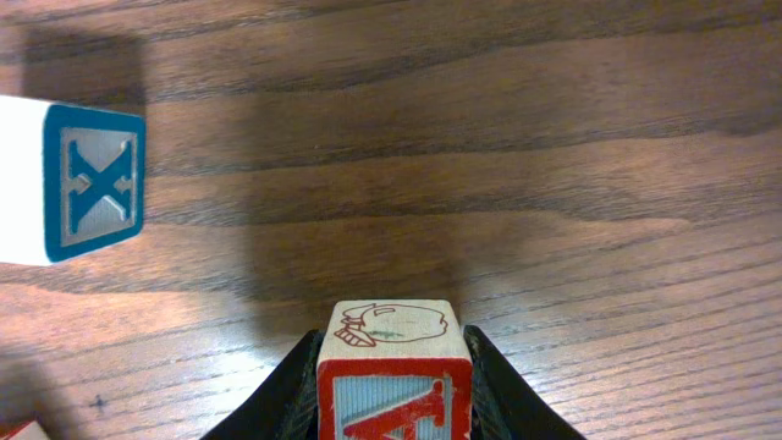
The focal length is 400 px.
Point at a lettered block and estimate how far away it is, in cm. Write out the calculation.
Pixel: (395, 364)
Opposite edges: (318, 370), (471, 370)
Span in the image = 471 − 318 = 153 px
Physical span ≈ 2.9 cm
Depth = focal length × physical span ÷ span in the image = 400 × 2.9 ÷ 153 = 7.6 cm
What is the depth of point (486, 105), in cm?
9.7
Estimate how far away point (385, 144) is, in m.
0.098
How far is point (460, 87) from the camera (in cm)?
9.6
